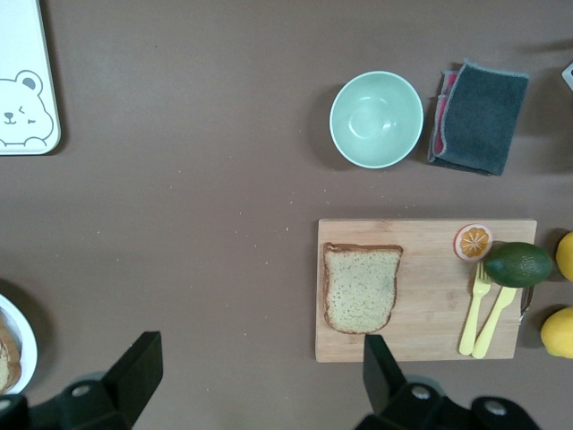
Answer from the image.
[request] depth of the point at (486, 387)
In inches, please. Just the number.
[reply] 23.2
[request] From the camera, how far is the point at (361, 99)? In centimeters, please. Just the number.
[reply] 46.1
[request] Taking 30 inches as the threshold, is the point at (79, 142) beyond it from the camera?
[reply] No
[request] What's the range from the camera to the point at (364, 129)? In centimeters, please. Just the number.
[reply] 47.8
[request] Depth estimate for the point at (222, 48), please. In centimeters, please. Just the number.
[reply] 46.3
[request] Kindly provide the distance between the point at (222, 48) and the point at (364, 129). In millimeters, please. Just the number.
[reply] 221
